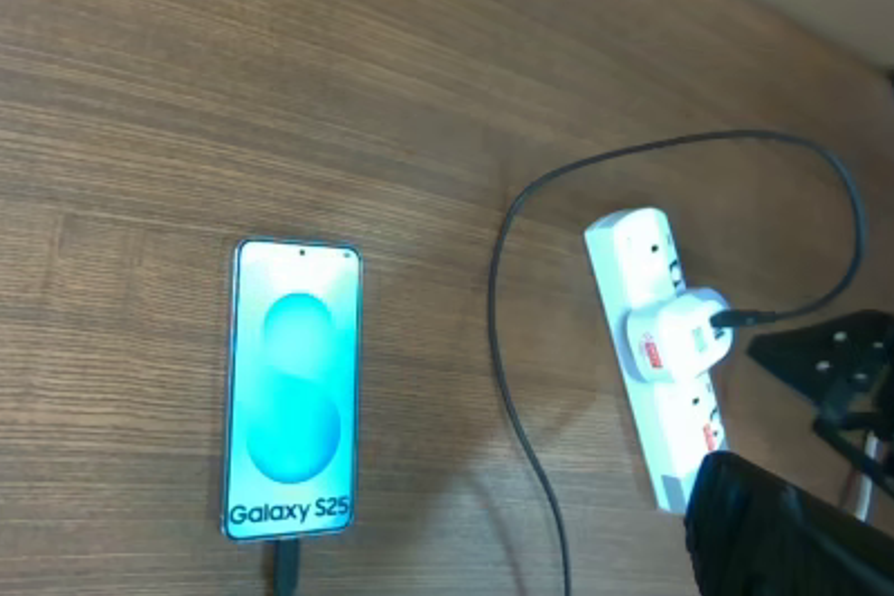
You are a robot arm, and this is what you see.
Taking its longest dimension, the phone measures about 14.5 centimeters.
